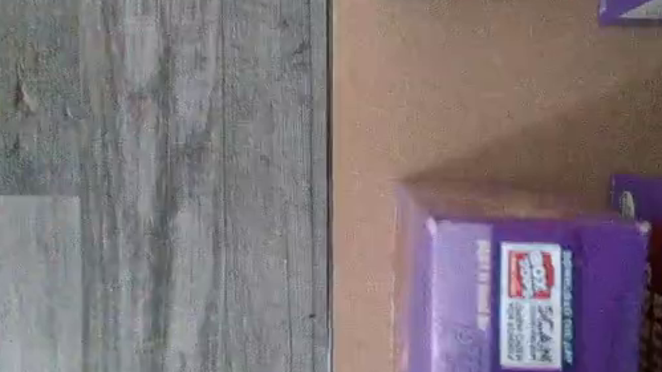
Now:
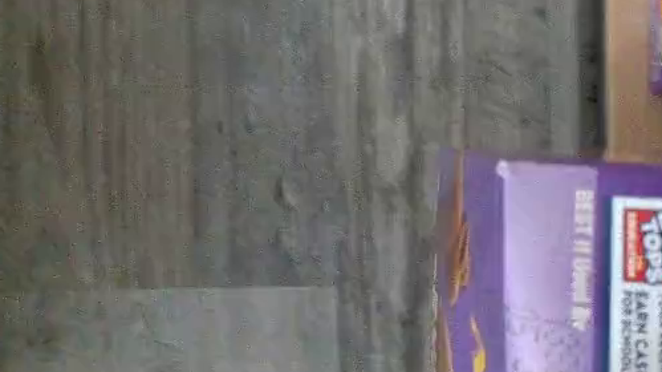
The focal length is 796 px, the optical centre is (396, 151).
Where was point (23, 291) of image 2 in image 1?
out of view
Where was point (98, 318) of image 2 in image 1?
out of view
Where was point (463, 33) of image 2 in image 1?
out of view
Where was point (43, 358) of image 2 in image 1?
out of view
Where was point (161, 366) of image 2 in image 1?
out of view
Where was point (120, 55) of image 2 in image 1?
out of view
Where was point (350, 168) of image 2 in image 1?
[96, 69]
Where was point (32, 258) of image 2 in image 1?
out of view
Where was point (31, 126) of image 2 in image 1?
out of view
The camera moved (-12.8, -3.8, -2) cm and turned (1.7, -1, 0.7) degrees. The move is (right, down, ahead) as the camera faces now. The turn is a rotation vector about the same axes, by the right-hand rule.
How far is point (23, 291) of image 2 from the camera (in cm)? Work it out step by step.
In image 1: out of view, so can't triangulate
Depth by eye ≈ 45.0 cm
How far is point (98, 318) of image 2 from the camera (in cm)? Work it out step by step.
In image 1: out of view, so can't triangulate
Depth by eye ≈ 45.0 cm
